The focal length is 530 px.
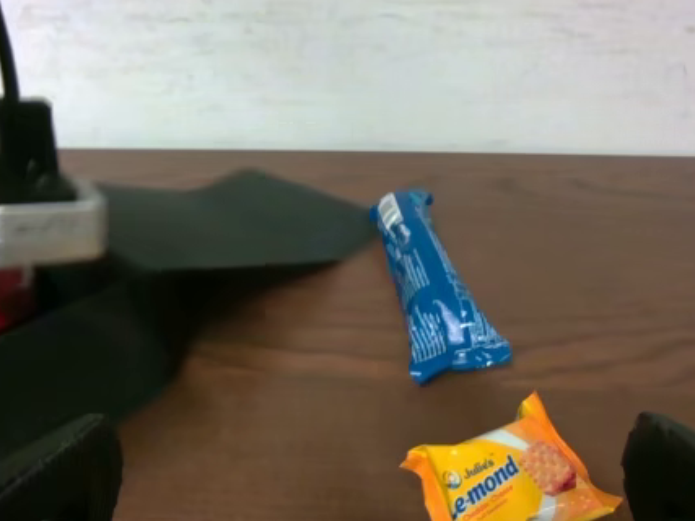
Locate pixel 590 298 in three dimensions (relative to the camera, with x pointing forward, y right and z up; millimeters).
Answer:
(369, 173, -27)

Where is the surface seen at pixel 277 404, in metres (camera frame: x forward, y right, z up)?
(0.299, -0.039, -0.081)

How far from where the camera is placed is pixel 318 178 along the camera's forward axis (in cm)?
54.5

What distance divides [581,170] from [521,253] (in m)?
0.189

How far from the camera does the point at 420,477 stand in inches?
10.07

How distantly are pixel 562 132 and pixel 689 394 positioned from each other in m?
0.364

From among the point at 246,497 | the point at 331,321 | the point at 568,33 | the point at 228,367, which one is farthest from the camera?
the point at 568,33

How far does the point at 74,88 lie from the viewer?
0.618 metres

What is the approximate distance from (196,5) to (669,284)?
1.692 ft

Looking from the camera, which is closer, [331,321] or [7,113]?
[7,113]

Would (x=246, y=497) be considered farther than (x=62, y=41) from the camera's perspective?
No

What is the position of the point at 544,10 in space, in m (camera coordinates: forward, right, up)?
(0.517, 0.196, 0.249)

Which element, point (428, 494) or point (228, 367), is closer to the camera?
point (428, 494)

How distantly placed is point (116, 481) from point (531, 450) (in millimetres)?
197

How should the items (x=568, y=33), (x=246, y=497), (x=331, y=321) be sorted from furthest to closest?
(x=568, y=33) > (x=331, y=321) > (x=246, y=497)

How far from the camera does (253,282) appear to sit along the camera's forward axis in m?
0.397

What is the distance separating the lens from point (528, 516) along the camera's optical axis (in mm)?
222

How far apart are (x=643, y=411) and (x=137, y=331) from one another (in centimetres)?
28.1

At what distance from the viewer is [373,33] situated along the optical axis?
548 mm

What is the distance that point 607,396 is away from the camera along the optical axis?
295 mm

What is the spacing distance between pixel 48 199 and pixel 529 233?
0.363 metres

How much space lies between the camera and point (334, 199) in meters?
0.503

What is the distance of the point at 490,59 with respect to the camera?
54.7cm
